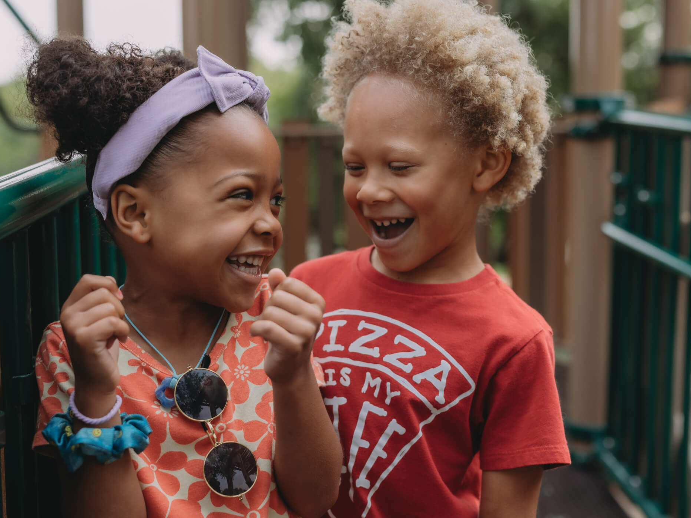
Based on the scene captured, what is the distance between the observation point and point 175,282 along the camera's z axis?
4.70 feet

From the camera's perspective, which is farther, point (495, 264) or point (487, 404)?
point (495, 264)

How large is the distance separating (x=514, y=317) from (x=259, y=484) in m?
0.59

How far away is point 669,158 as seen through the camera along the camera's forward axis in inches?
135

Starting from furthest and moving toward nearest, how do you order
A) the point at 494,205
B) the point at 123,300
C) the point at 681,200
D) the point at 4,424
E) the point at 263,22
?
1. the point at 263,22
2. the point at 681,200
3. the point at 494,205
4. the point at 123,300
5. the point at 4,424

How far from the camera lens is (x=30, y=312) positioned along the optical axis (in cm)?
140

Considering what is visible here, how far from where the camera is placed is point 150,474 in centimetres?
137

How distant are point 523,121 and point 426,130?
238 millimetres

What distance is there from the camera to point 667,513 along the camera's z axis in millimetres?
3445

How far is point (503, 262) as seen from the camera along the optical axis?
1312cm

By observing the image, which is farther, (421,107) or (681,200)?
(681,200)

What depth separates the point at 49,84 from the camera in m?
1.41

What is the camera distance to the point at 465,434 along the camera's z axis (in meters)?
1.67

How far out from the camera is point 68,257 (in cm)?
165

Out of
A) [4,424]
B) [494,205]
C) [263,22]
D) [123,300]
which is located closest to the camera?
[4,424]

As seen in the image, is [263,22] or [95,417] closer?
[95,417]

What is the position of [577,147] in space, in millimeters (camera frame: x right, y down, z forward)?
(1094, -528, 4135)

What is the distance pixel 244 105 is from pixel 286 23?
47.7 ft

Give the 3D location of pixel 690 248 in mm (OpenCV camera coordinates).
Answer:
(1272, -40, 3250)

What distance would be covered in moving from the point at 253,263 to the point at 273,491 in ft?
1.29

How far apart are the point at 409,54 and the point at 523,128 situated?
29cm

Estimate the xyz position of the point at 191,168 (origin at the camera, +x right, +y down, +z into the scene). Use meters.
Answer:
(-0.25, -0.15, 1.39)

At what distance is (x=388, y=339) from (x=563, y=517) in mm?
2250
